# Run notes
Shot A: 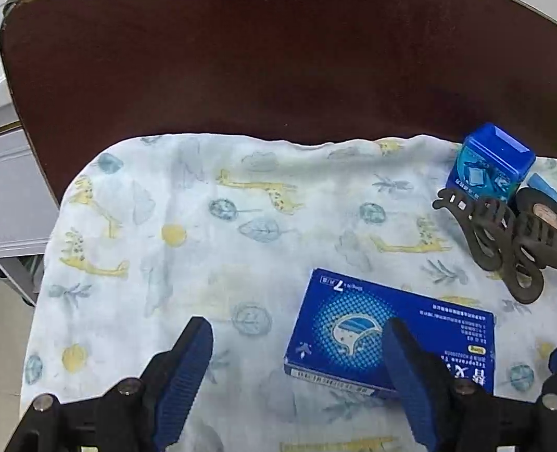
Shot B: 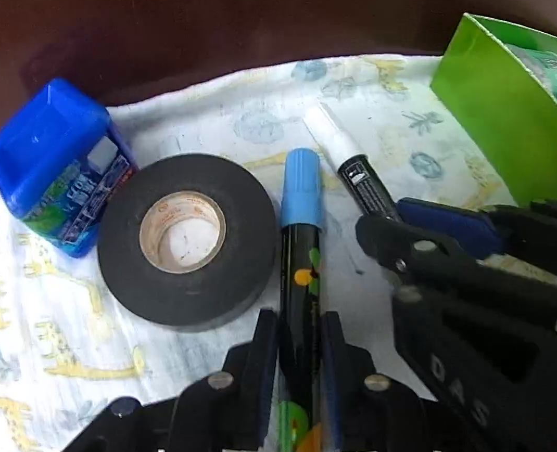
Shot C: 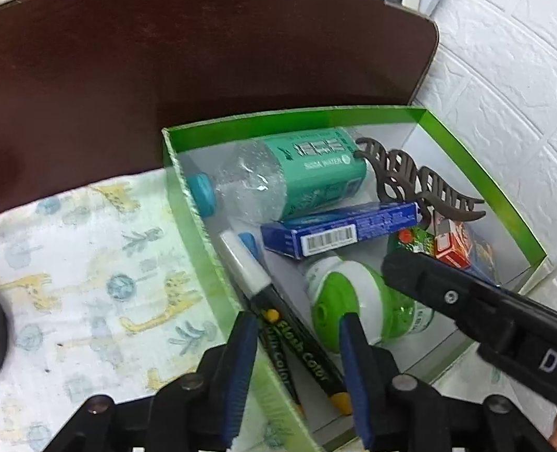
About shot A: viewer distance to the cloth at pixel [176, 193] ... 22 centimeters
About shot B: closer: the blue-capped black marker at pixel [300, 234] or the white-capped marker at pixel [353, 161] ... the blue-capped black marker
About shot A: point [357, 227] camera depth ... 21 centimeters
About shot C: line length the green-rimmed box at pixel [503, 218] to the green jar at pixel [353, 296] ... 20 centimeters
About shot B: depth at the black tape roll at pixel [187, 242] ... 14 centimeters
